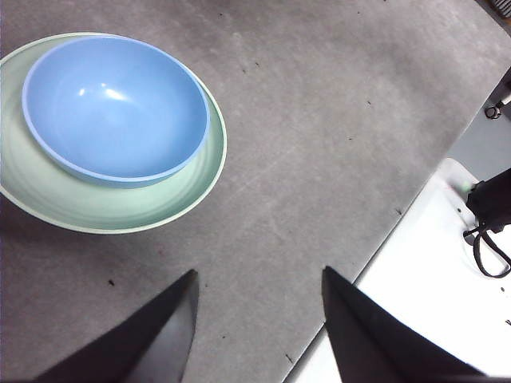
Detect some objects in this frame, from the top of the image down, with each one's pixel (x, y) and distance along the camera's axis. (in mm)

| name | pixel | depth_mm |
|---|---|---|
| blue bowl | [111, 111] | 339 |
| light green plate | [29, 178] | 287 |

